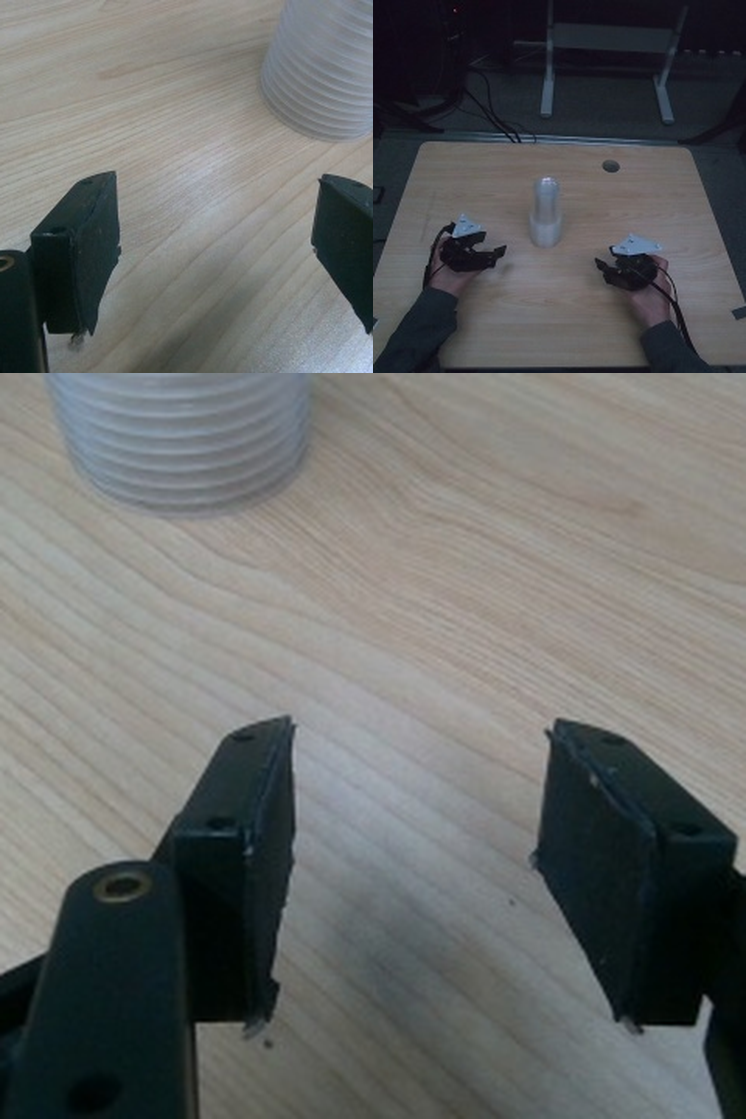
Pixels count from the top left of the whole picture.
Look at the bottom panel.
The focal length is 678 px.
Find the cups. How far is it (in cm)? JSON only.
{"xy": [181, 433], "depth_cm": 16.5}
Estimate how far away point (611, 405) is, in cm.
23.1
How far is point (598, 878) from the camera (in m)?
0.083
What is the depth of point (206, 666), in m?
0.159
